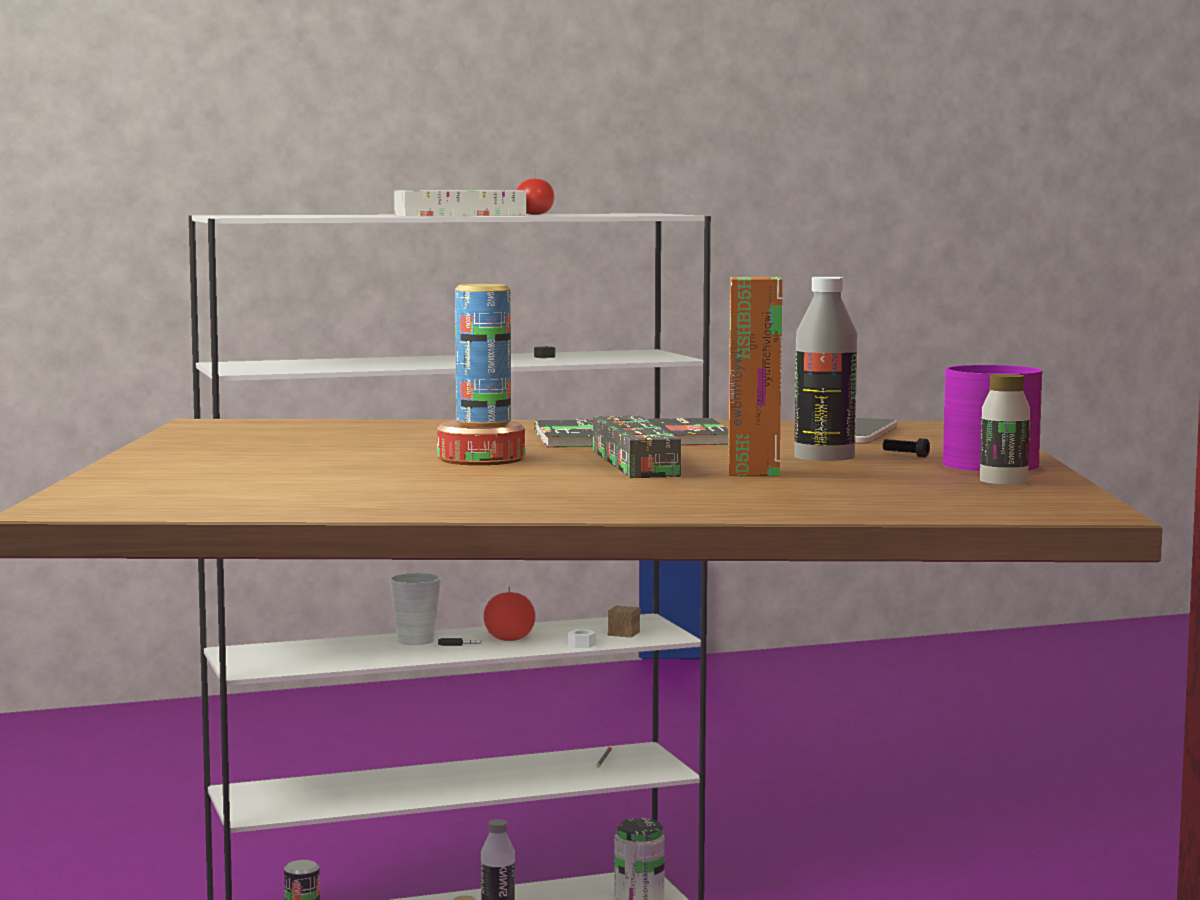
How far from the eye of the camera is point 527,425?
2.135 metres

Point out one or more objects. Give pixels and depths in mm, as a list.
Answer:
- can [483,354]: 1832 mm

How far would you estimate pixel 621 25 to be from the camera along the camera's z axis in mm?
4563

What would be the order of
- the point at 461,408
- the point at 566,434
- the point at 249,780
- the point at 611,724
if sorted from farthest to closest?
1. the point at 611,724
2. the point at 249,780
3. the point at 566,434
4. the point at 461,408

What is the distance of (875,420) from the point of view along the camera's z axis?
2118 millimetres

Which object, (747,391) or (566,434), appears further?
(566,434)

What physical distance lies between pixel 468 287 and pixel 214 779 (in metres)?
2.250

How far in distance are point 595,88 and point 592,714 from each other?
146.7cm

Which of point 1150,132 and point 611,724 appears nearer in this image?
point 611,724

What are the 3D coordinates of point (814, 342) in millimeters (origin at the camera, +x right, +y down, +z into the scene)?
(206, -103, 1858)

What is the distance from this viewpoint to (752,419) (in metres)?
1.763

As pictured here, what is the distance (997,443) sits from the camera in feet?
5.663

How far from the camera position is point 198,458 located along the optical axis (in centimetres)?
187.9

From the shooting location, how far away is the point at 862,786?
3.793 metres

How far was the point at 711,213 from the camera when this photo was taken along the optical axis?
4.700m

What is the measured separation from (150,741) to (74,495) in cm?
254.6

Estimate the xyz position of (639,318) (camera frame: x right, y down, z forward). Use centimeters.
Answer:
(9.6, -31.8, 467.5)

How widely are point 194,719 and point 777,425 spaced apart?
109.23 inches
